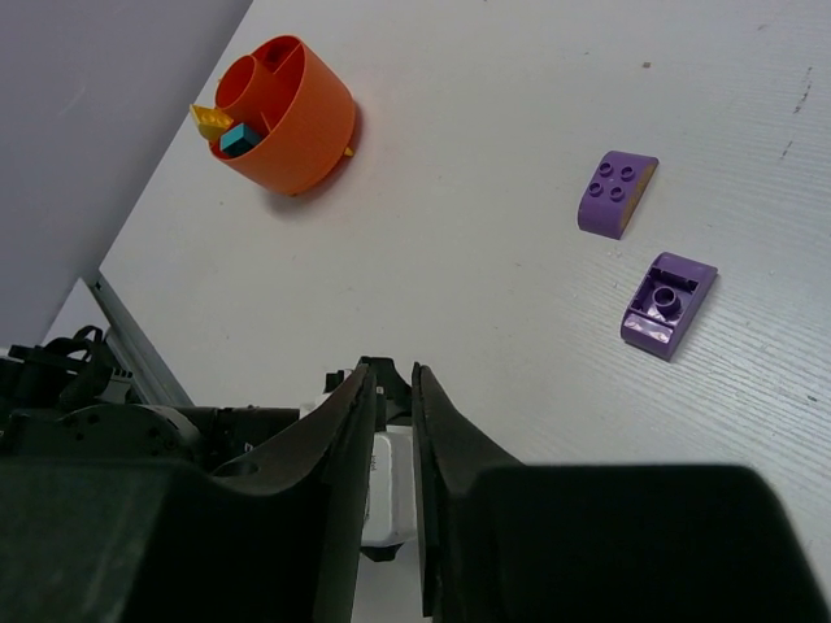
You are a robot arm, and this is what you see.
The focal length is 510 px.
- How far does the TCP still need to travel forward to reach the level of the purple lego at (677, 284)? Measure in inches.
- That'd be 5.2 inches.
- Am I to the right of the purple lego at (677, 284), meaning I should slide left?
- no
